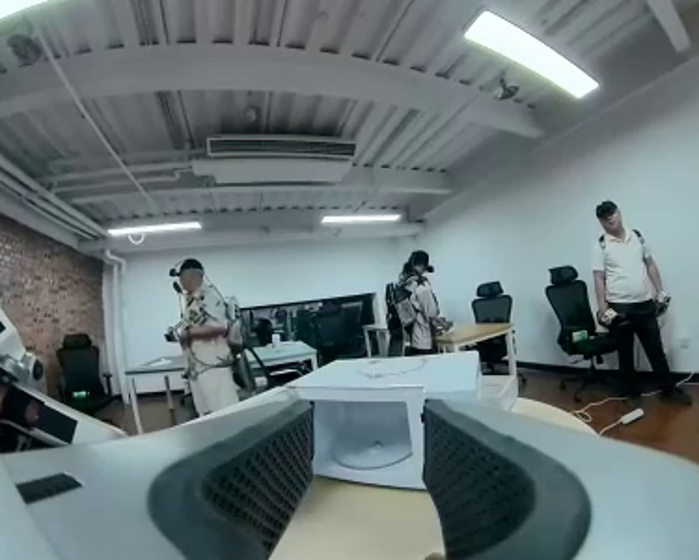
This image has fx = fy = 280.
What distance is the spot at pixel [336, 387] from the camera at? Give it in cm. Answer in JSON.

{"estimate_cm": 61.9}

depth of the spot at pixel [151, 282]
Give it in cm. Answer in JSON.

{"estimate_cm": 423.5}

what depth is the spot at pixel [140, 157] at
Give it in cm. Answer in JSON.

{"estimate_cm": 235.4}

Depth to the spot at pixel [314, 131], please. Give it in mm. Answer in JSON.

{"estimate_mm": 2786}

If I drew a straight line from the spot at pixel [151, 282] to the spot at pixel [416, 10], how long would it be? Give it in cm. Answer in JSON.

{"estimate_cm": 505.1}

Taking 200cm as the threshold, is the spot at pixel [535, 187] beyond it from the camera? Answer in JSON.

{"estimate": true}

